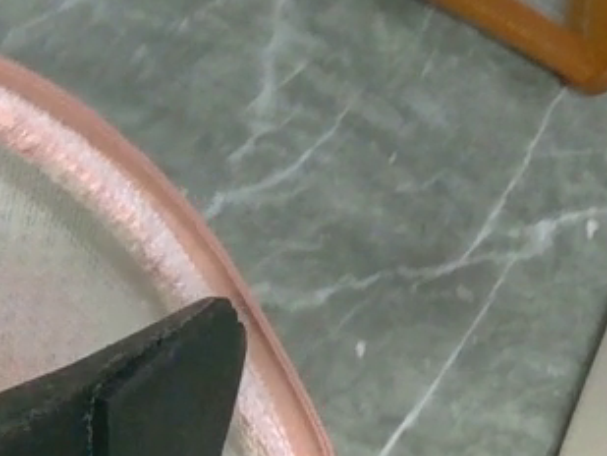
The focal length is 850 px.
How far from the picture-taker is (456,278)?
0.343 m

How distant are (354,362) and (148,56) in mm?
126

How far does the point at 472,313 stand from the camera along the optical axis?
0.344m

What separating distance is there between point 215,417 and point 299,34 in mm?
207

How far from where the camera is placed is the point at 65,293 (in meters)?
0.261

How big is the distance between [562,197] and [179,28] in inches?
7.30

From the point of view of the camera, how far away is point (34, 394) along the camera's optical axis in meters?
0.110

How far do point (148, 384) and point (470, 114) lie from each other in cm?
26.5

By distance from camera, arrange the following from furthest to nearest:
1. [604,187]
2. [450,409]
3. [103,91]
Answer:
1. [604,187]
2. [450,409]
3. [103,91]

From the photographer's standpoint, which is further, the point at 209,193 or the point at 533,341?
the point at 533,341

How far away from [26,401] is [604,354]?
0.995ft

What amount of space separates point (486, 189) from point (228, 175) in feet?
0.380

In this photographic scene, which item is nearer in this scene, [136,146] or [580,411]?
[136,146]

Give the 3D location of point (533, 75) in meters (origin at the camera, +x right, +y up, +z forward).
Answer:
(0.106, 0.071, 0.383)

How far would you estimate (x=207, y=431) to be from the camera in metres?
0.140

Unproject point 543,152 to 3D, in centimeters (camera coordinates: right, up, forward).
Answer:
(10.9, 3.5, 37.8)

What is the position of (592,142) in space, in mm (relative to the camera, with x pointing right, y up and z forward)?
(139, 42, 396)

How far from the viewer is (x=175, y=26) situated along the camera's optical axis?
0.301 metres

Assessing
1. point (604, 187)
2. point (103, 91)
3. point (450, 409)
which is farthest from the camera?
point (604, 187)

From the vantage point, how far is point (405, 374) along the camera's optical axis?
0.324 metres

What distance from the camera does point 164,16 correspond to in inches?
11.81

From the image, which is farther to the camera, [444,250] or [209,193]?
[444,250]

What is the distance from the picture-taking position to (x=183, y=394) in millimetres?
131
